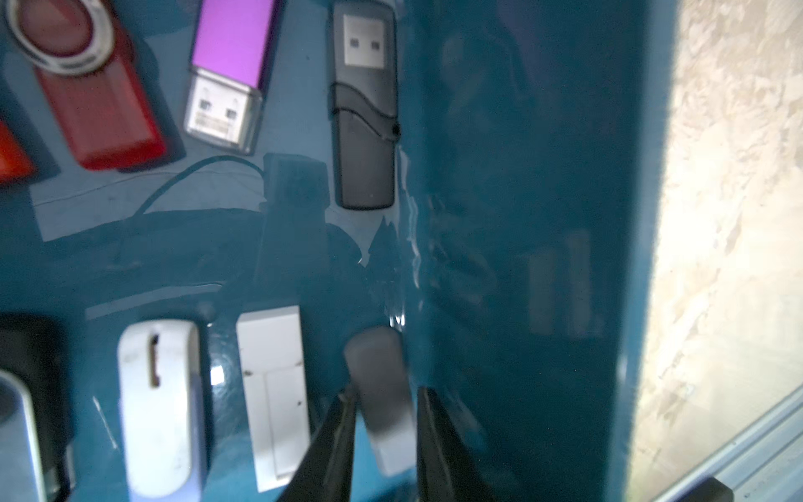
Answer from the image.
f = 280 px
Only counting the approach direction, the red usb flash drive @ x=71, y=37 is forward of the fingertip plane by 0.011 meters.
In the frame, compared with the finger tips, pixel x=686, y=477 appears lower.
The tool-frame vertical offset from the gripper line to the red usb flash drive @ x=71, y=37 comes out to 0.098 meters up.
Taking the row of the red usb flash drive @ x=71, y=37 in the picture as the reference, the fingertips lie below it.
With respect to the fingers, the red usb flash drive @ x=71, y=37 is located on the left.
